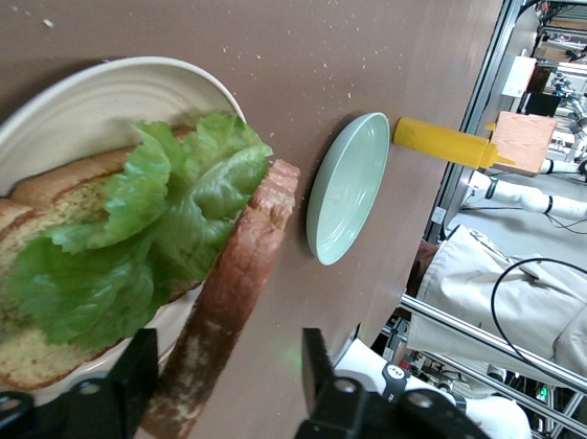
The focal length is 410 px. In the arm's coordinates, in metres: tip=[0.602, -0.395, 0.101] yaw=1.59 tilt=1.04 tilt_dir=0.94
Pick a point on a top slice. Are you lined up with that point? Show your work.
Top slice: at (230, 295)
Going straight down, the gripper lands at: (122, 277)
Gap right in the picture ~ 0.005 m
Gap up in the picture ~ 0.027 m (as if seen from straight overhead; perspective puts the point's pixel below the landing spot)
Picture right, in the arm's axes = (cos(yaw), sin(yaw)) = (cos(1.59), sin(1.59)) = (-0.019, 1.000)
Picture up, in the arm's axes = (-sin(yaw), cos(yaw)) = (-1.000, -0.019)
Move = gap right * picture right + gap up * picture up = 0.005 * (-0.019, 1.000) + 0.027 * (-1.000, -0.019) = (-0.027, 0.004) m
Target = tip + move = (0.602, -0.395) + (-0.027, 0.004) = (0.575, -0.391) m
Length of the move = sqrt((-0.027)**2 + 0.004**2) = 0.027 m
Lined up (within 0.02 m)? 0.027 >= 0.02, so no
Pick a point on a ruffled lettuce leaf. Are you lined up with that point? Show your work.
Ruffled lettuce leaf: at (142, 232)
Going straight down, the gripper lands at: (122, 277)
Gap right in the picture ~ 0.018 m
Gap up in the picture ~ 0.015 m
Picture right, in the arm's axes = (cos(yaw), sin(yaw)) = (cos(1.59), sin(1.59)) = (-0.019, 1.000)
Picture up, in the arm's axes = (-sin(yaw), cos(yaw)) = (-1.000, -0.019)
Move = gap right * picture right + gap up * picture up = 0.018 * (-0.019, 1.000) + 0.015 * (-1.000, -0.019) = (-0.015, 0.018) m
Target = tip + move = (0.602, -0.395) + (-0.015, 0.018) = (0.587, -0.377) m
Length of the move = sqrt((-0.015)**2 + 0.018**2) = 0.023 m
Lined up (within 0.02 m)? 0.023 >= 0.02, so no
